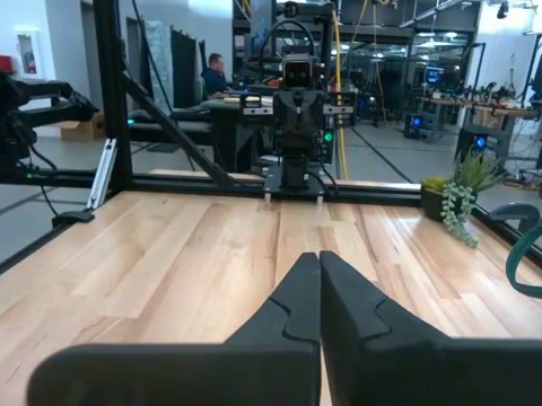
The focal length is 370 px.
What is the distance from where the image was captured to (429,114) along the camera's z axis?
19.520 ft

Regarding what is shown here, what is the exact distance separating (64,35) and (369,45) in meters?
4.694

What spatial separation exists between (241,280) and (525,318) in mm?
335

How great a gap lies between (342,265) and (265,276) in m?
0.386

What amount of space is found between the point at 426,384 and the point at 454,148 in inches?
269.73

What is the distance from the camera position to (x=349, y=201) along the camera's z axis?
2.504ft

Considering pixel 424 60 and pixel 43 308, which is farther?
pixel 424 60

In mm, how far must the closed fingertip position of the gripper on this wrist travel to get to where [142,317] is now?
328

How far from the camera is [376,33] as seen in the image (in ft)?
19.062

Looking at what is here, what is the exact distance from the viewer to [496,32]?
506.0cm

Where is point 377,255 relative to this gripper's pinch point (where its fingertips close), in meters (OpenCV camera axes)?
(0.146, 0.060, 0.433)

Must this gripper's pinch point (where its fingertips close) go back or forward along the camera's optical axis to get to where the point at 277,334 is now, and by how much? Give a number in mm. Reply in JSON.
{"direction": "back", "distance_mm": 49}

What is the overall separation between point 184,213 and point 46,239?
217mm

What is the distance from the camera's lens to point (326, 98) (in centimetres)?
57.2

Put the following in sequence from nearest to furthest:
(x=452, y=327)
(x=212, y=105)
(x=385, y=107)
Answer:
(x=452, y=327)
(x=212, y=105)
(x=385, y=107)

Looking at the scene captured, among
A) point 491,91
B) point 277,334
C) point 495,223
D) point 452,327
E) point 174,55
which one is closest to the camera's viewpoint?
point 277,334

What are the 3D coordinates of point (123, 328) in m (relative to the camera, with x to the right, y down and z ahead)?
(-0.147, 0.126, 0.367)

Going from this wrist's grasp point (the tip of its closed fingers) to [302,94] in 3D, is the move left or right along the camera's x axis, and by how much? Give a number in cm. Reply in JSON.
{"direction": "right", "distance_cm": 3.3}

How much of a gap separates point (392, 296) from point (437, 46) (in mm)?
6153

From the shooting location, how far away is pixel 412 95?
5.854 m

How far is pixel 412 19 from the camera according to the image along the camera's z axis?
553.2cm

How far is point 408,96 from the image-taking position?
5.944 meters

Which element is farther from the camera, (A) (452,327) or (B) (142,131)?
(B) (142,131)

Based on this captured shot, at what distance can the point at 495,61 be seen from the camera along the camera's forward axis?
512.6cm

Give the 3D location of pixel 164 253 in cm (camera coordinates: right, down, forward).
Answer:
(-15.0, 7.1, 52.1)

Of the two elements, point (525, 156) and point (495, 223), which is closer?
point (495, 223)

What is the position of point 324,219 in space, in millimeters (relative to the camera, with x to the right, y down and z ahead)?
(99, 30, 668)
